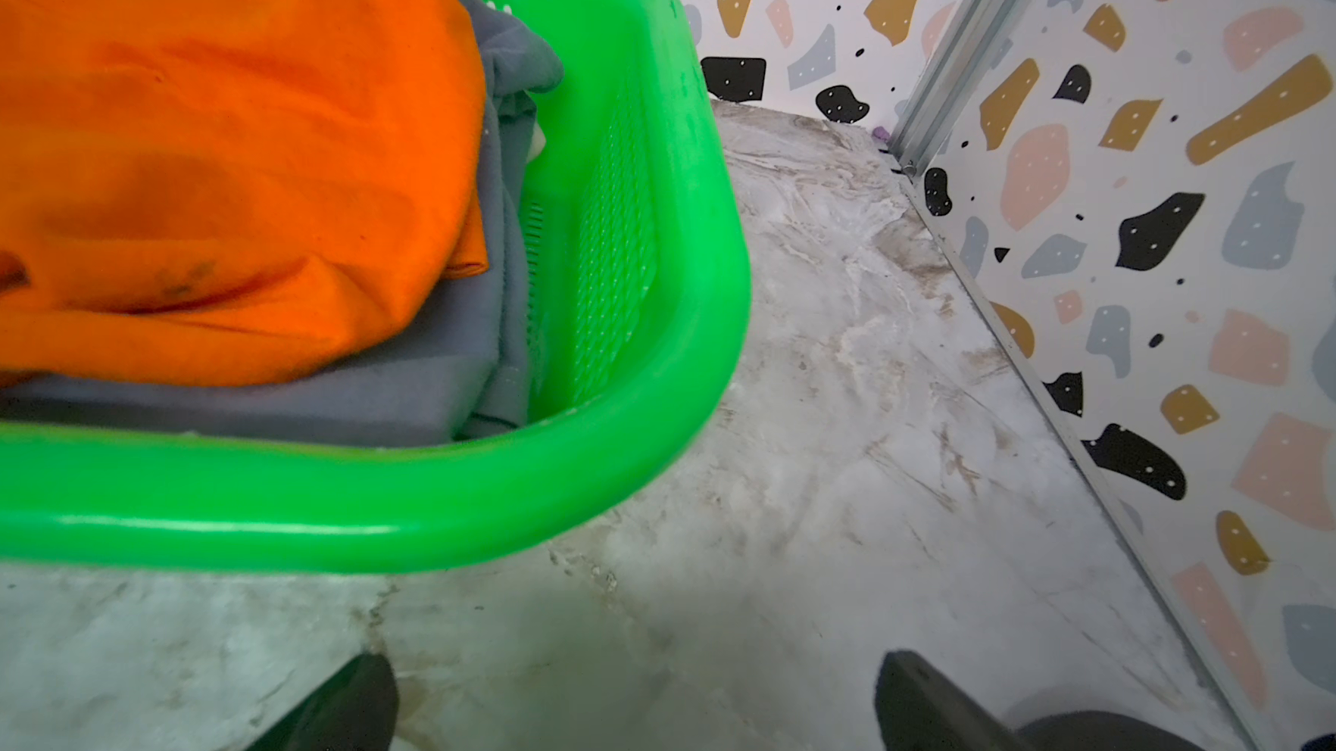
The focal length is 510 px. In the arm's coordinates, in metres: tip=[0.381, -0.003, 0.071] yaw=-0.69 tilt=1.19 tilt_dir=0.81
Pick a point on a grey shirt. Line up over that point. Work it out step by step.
Grey shirt: pixel (394, 397)
Going straight down, the gripper lands at: (605, 736)
Error right in the image ≈ -0.056 m
Error up in the image ≈ 0.044 m
Image right, in the arm's axes = (cos(yaw), sin(yaw)) = (cos(-0.69), sin(-0.69)) = (0.771, -0.637)
Image up, in the arm's axes = (-sin(yaw), cos(yaw)) = (0.637, 0.771)
Move = error right × image right + error up × image up = -0.056 × (0.771, -0.637) + 0.044 × (0.637, 0.771) = (-0.015, 0.070) m
New position = tip + move = (0.381, -0.003) + (-0.015, 0.070) = (0.366, 0.067) m
Distance to move = √((-0.015)² + 0.070²) = 0.072 m
Lined up to begin with (within 0.02 m)? 0.072 ≥ 0.02, so no
